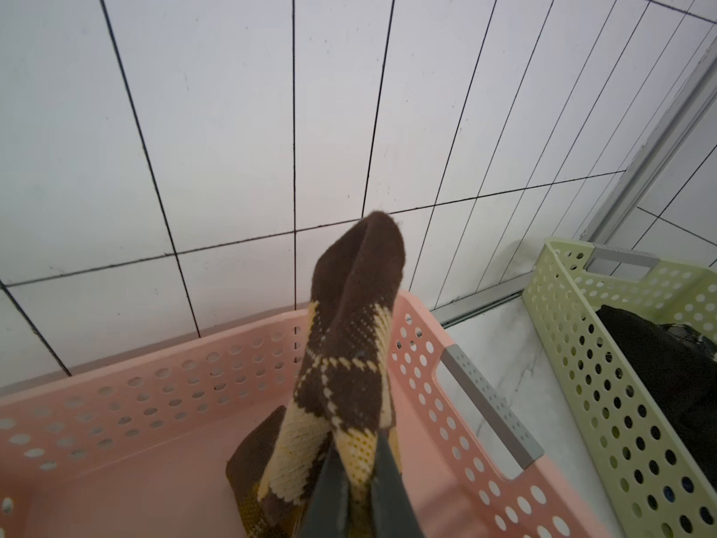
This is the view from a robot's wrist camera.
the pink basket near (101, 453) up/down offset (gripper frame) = 10.3 centimetres down.
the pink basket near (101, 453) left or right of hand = Left.
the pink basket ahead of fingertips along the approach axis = 6.5 centimetres.
